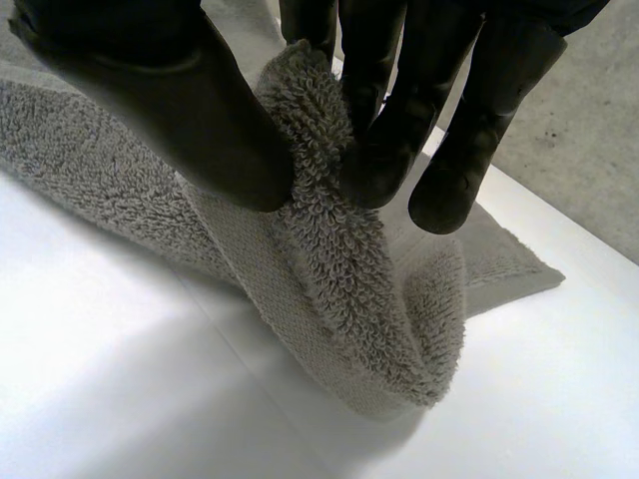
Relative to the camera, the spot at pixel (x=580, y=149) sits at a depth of 522 millimetres.
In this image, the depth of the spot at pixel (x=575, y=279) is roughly 405 millimetres.
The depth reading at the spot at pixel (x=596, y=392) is 276 millimetres.
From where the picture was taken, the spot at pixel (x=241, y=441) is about 148 millimetres away.
